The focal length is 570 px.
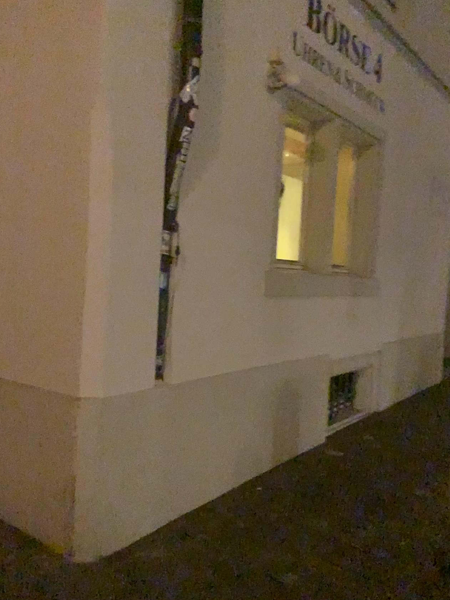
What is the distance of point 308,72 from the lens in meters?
4.06

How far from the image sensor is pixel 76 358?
8.64ft

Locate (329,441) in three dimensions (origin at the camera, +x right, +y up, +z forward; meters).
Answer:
(0.85, -1.16, 4.64)

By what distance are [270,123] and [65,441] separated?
2.34 meters

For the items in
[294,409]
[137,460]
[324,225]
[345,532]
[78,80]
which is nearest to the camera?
[78,80]

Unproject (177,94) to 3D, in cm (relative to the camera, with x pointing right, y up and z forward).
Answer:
(-24, 104, 289)

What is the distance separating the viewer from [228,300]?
3441 mm

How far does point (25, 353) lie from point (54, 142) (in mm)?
1057

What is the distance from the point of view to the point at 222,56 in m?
3.23

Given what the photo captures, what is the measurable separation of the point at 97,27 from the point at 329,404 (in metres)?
3.41

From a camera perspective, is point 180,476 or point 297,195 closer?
point 180,476

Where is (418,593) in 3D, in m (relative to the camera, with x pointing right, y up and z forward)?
(0.88, -1.35, 2.61)

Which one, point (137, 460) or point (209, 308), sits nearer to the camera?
point (137, 460)

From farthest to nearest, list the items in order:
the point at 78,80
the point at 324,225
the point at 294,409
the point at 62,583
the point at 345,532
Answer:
1. the point at 324,225
2. the point at 294,409
3. the point at 345,532
4. the point at 78,80
5. the point at 62,583

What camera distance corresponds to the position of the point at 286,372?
4.11 metres

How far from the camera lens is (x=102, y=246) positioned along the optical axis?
2.61 meters

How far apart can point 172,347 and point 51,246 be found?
2.69 ft

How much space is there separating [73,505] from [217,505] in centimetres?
99

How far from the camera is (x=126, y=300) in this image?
8.97 feet

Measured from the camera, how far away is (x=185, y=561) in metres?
2.71

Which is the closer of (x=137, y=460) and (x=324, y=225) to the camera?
(x=137, y=460)

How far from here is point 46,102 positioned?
277 centimetres

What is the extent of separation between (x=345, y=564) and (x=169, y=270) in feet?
5.64
